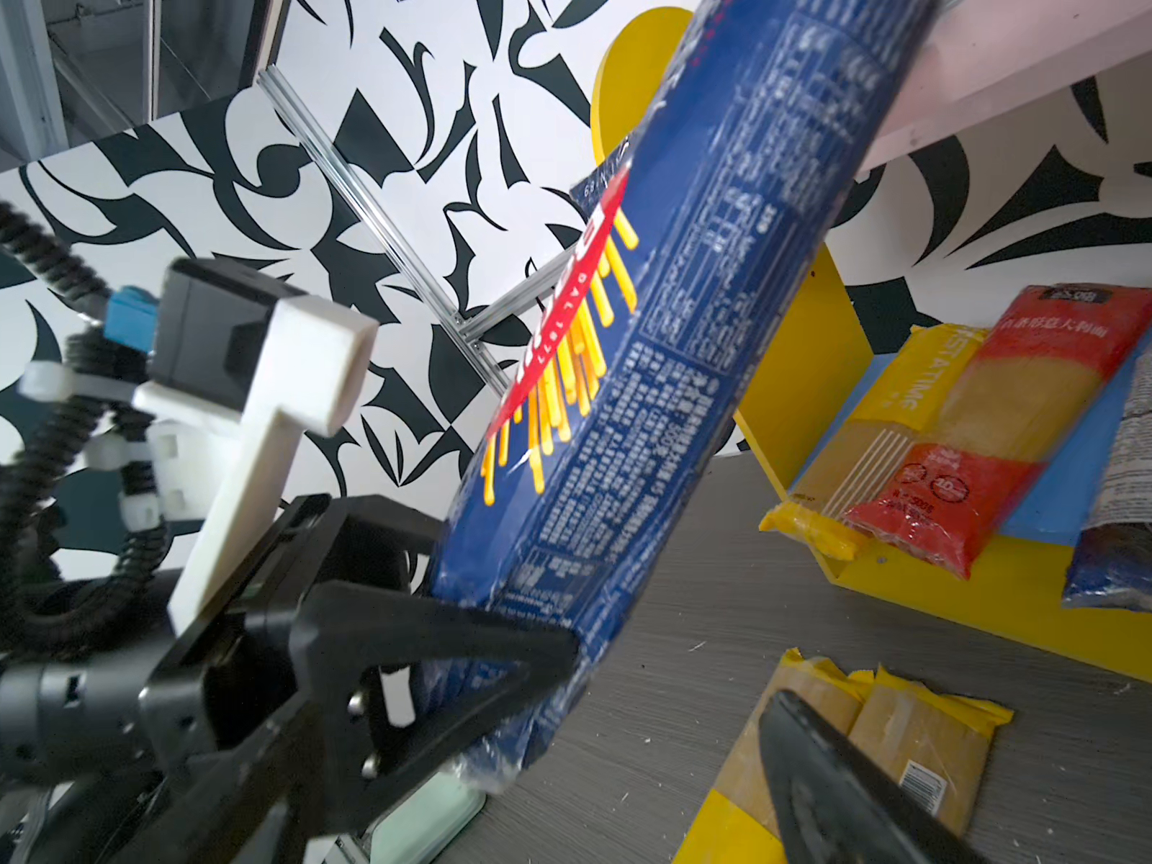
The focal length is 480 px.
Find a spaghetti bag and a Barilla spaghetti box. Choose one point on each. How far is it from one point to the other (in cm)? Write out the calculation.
Spaghetti bag: pixel (1064, 337), depth ≈ 36.8 cm
Barilla spaghetti box: pixel (718, 205), depth ≈ 10.7 cm
Gap across the image ≈ 35.6 cm
Depth gap = 36.8 − 10.7 = 26.1 cm
Total distance = √(gap across the image² + depth gap²) = √(35.6² + 26.1²) = 44.1 cm
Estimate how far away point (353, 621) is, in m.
0.130
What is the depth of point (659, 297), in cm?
11.3
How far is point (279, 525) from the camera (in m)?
0.173
